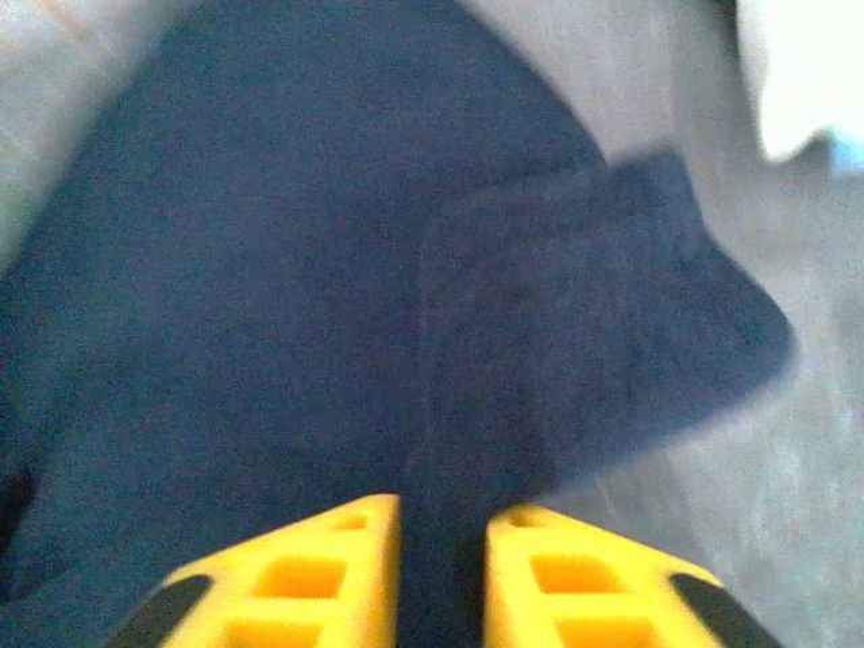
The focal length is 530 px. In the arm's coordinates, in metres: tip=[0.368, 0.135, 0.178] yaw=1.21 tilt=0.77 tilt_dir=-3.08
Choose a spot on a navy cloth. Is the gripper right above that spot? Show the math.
Navy cloth: pixel (338, 263)
Going straight down, the gripper lands at: (568, 473)
Offset right in the image: about -0.098 m
Offset up in the image: about 0.098 m
Image right, in the arm's axes = (cos(yaw), sin(yaw)) = (cos(1.21), sin(1.21)) = (0.353, 0.936)
Image up, in the arm's axes = (-sin(yaw), cos(yaw)) = (-0.936, 0.353)
Move = offset right * image right + offset up * image up = -0.098 * (0.353, 0.936) + 0.098 * (-0.936, 0.353) = (-0.126, -0.057) m
Target = tip + move = (0.368, 0.135) + (-0.126, -0.057) = (0.242, 0.078) m
Distance to move = sqrt((-0.126)^2 + (-0.057)^2) = 0.138 m
Lined up (within 0.02 m)? 0.138 >= 0.02, so no
